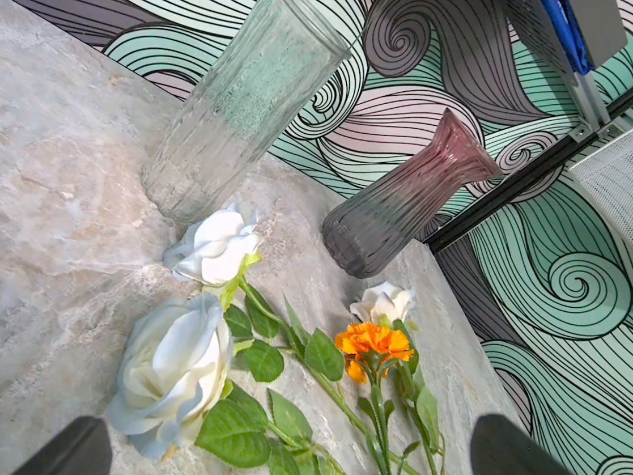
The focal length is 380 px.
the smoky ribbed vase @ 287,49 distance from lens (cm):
26.9
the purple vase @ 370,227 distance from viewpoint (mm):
493
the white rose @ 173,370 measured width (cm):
6.3
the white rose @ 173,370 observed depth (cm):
20.5
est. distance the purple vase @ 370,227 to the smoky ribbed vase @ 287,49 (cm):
27.7
